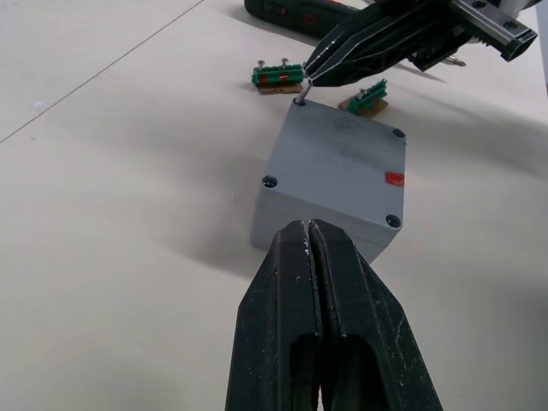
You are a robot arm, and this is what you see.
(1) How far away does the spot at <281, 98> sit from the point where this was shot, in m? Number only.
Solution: 0.288
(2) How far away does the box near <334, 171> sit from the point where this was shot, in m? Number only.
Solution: 0.168
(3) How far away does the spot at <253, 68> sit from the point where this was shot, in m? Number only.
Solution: 0.306
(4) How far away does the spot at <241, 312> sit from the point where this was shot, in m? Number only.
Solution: 0.064
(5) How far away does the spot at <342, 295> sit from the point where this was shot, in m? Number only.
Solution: 0.063
